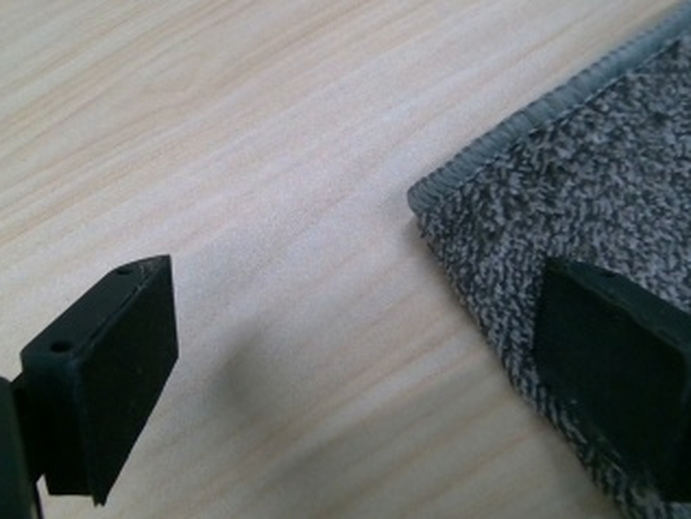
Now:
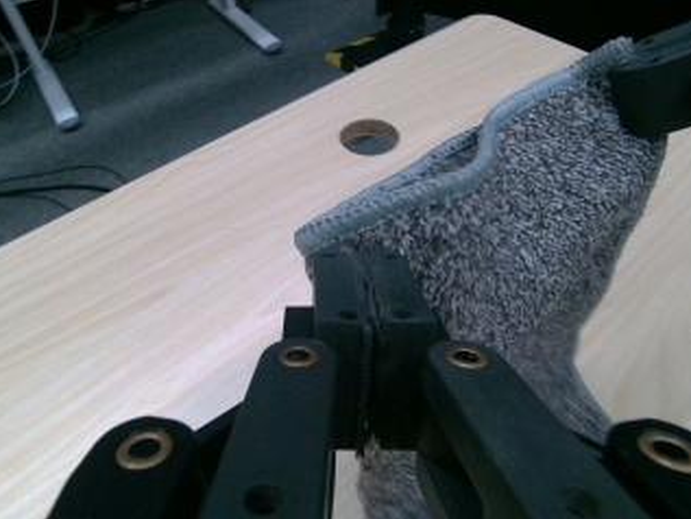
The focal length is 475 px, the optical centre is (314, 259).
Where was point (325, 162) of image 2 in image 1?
out of view
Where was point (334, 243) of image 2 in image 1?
moved
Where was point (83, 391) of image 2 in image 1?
[56, 66]
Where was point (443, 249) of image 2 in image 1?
moved
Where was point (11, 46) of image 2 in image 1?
out of view
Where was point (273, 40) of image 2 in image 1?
out of view
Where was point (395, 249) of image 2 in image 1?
moved
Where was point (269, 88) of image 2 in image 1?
out of view
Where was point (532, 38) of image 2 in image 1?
out of view
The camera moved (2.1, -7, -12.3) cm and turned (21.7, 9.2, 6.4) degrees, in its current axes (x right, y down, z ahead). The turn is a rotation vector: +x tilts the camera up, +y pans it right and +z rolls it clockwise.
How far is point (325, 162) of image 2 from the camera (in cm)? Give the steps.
Same point in image 1: out of view, so can't triangulate
Estimated depth ≈ 38.3 cm
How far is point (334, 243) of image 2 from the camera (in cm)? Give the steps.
Same point in image 1: it moved, so can't triangulate
Estimated depth ≈ 11.2 cm
